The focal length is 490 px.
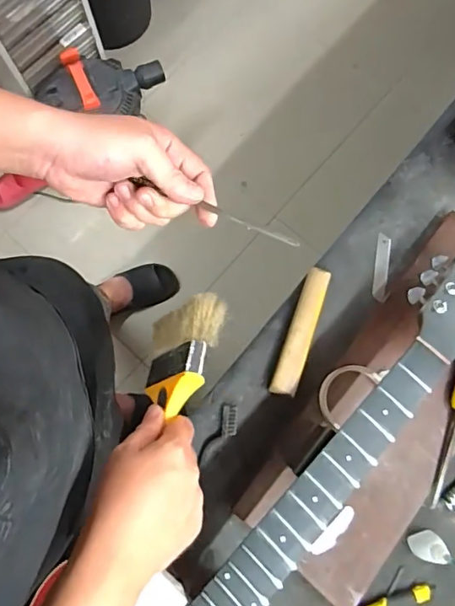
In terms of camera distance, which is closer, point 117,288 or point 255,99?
point 117,288

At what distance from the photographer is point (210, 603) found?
50.5 centimetres

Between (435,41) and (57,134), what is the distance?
1750 mm

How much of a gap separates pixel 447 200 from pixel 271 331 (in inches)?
13.17

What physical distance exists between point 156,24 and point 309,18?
0.558 m

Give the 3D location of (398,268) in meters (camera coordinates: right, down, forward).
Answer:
(0.244, -0.056, 0.710)

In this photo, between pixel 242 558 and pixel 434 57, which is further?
pixel 434 57

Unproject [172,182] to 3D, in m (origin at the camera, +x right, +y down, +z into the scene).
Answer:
(-0.047, -0.103, 0.394)

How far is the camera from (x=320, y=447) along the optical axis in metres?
0.537

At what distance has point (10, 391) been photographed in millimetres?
307

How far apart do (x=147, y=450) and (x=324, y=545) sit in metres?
0.280

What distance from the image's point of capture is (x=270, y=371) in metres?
0.672

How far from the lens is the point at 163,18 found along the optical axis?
1.597m

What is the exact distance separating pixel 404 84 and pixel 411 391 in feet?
4.779

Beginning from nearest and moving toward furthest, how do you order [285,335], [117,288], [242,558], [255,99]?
1. [242,558]
2. [285,335]
3. [117,288]
4. [255,99]

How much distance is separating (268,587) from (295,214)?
1.302 metres

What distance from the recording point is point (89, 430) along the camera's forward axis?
460 mm

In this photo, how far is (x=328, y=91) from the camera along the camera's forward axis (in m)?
1.608

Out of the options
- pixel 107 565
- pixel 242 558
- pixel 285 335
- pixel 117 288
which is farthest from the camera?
pixel 117 288

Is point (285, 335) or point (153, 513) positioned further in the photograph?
point (285, 335)

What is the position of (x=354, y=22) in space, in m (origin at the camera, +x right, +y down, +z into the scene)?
(0.459, -1.028, 1.679)

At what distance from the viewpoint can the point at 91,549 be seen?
0.375 metres

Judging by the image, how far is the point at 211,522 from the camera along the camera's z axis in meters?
0.639
